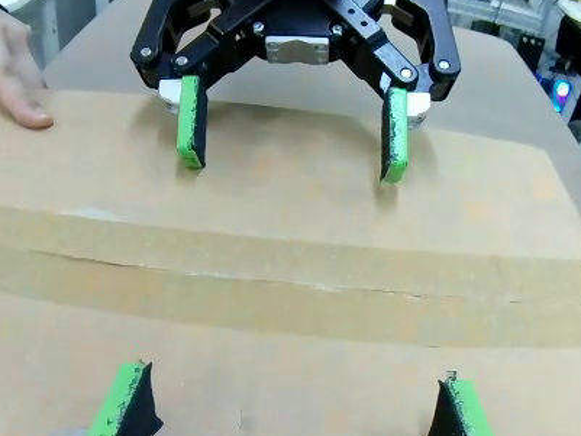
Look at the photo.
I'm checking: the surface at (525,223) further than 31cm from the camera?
nope
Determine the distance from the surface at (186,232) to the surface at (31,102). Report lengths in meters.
0.128m
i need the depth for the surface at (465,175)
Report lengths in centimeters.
25.5cm
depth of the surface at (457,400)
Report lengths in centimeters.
12.7cm
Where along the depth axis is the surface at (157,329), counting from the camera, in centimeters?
17.2cm
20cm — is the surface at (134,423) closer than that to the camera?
yep
